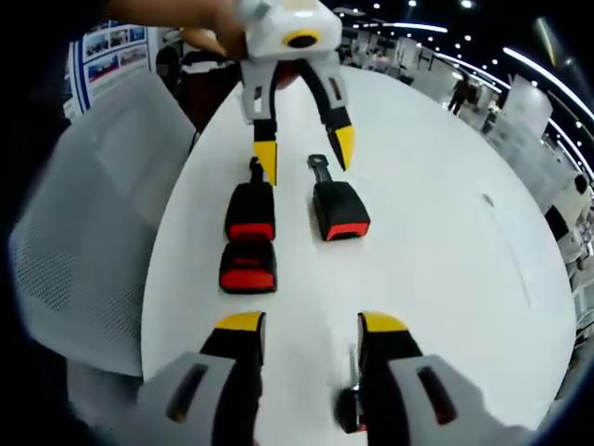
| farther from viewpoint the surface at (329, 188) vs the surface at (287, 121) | the surface at (287, 121) |
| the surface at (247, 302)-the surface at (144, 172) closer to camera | the surface at (247, 302) |
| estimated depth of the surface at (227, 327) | 8.3 centimetres |
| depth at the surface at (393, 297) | 17.4 centimetres |
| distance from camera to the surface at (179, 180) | 25.3 centimetres |
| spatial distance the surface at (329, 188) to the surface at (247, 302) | 14.9 centimetres |
